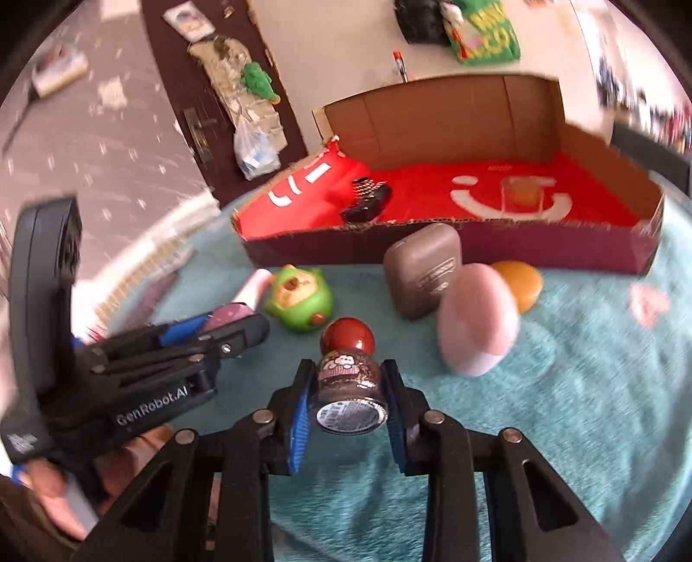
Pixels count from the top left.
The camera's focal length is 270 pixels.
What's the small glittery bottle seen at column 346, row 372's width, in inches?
About 1.0in

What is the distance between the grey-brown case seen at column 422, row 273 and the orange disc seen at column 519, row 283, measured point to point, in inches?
About 2.2in

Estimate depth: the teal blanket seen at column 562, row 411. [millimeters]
About 81mm

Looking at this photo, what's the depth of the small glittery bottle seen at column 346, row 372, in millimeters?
About 98mm

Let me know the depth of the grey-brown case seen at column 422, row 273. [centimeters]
About 13.1cm

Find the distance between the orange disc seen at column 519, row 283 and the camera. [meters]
About 0.123m

